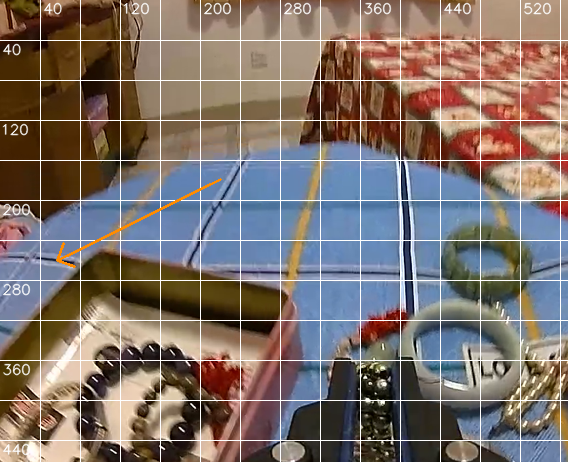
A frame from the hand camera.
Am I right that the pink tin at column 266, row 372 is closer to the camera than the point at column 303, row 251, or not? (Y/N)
Y.
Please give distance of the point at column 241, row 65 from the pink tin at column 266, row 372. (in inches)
85.0
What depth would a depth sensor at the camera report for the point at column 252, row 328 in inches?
9.4
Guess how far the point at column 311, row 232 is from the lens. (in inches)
12.5
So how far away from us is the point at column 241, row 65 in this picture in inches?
82.9
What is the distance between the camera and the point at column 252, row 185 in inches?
15.0
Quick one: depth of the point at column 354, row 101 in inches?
40.1
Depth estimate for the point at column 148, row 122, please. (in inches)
86.3
